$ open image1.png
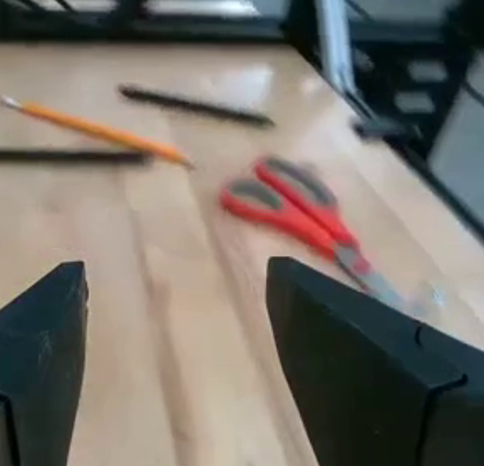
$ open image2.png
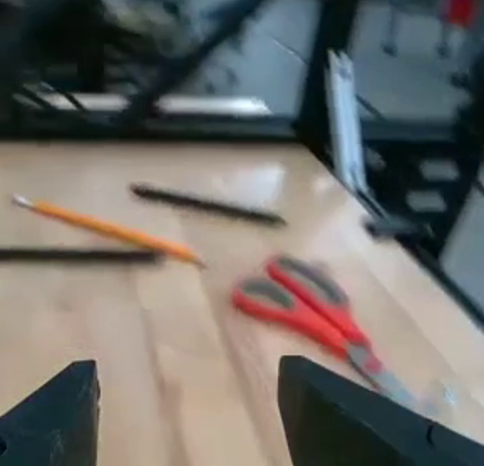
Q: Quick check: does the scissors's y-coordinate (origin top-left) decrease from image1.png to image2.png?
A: No.
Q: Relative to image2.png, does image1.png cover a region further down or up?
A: Down.
